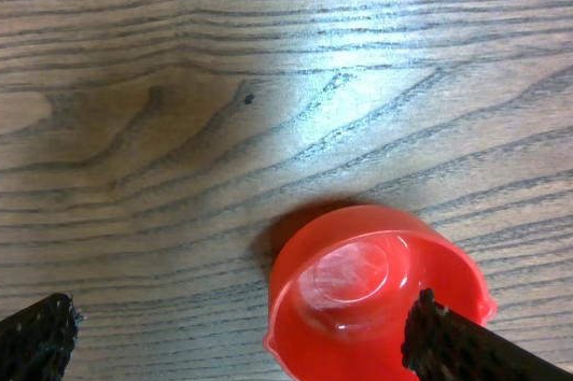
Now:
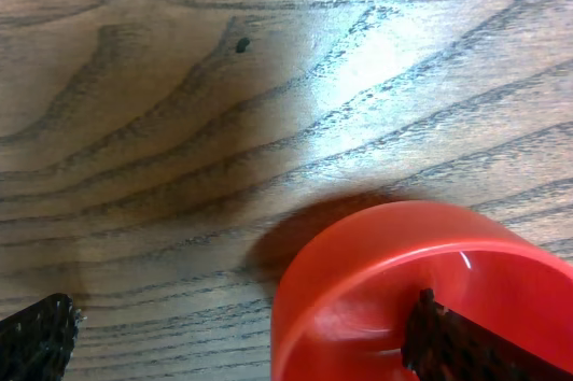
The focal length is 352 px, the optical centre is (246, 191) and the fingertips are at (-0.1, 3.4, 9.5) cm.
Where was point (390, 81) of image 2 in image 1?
[352, 123]
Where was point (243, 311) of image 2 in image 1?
[249, 289]
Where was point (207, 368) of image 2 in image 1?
[221, 333]
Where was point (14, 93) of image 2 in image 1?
[88, 132]
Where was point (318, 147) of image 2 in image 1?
[302, 169]
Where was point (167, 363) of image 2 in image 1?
[192, 329]
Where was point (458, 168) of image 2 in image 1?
[403, 184]
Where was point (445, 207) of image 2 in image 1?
[387, 209]
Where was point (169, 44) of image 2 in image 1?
[198, 98]
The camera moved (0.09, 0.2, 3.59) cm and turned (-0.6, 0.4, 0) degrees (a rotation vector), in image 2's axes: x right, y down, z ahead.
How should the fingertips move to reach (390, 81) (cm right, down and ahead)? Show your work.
Same point in image 1: (352, 123)
Lens distortion: small
With the camera's turn undone = (352, 123) rotated by (0.6, -0.4, 0) degrees = (350, 119)
Disparity in x = 350 - 390 = -40 px
Pixels from centre = 350 - 246 = 104 px
Depth = (focal length * move right - pixels from centre * move ahead) / disparity = (352 * 0.09 - 104 * 3.59) / (-40) = (31.68 - 373.36) / (-40) = -341.68 / (-40) = 8.5 cm
Right of the camera = (x - centre x) * depth / focal length = (390 - 246) * 8.5 / 352 = 3.5 cm
Down from the camera = (y - centre y) * depth / focal length = (81 - 191) * 8.5 / 352 = -2.7 cm
Offset = (right, down, depth) - fingertips = (3.5, -2.7, 8.5) - (-0.1, 3.4, 9.5) = (3.6, -6.1, -1.0) cm
Between the fingers? no
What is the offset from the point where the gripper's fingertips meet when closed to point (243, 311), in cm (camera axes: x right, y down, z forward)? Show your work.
Same point in image 1: (249, 289)
Lens distortion: small
With the camera's turn undone = (249, 289) rotated by (0.6, -0.4, 0) degrees = (247, 285)
Disparity in y = 285 - 311 = -26 px
Pixels from centre = 285 - 191 = 94 px
Depth = (focal length * move down - pixels from centre * move ahead) / disparity = (352 * 0.2 - 94 * 3.59) / (-26) = (70.4 - 337.46) / (-26) = -267.06 / (-26) = 10.3 cm
Right of the camera = (x - centre x) * depth / focal length = (243 - 246) * 10.3 / 352 = -0.1 cm
Down from the camera = (y - centre y) * depth / focal length = (311 - 191) * 10.3 / 352 = 3.5 cm
Offset = (right, down, depth) - fingertips = (-0.1, 3.5, 10.3) - (-0.1, 3.4, 9.5) = (0.0, 0.1, 0.8) cm
Between the fingers? maybe
